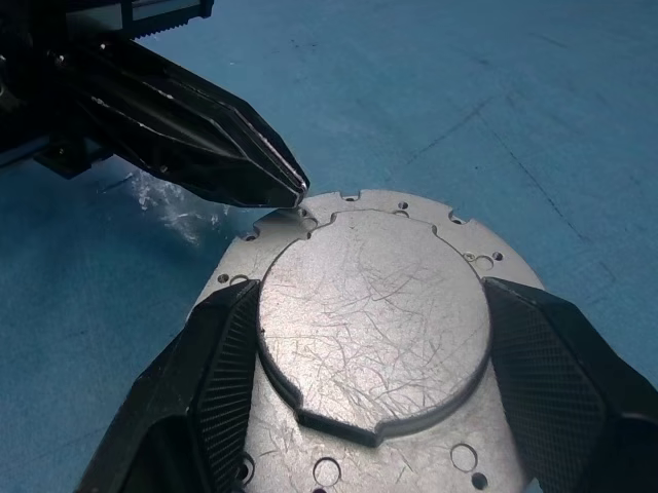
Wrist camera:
If you measured from the camera, would pixel <535, 78> or pixel <432, 450> be closer? Pixel <432, 450>.
I need to know: is pixel <627, 245> nearer the camera than pixel <594, 363> is? No.
From the camera, how far is pixel <378, 256>? A rough figure will do. 11 cm.
In this picture, how far from the camera is pixel <119, 306>? A rough figure will do. 15 cm.
Pixel <377, 66> — depth? A rough figure will do. 26 cm.
What is the Euclidean distance between pixel <119, 306> and pixel <535, 78>? A rough figure will do. 27 cm.
How far does pixel <594, 363> sit from pixel <377, 66>? A rough figure will do. 24 cm.
Determine the distance from pixel <378, 256> to pixel <627, 245>. A rough figure will do. 13 cm.
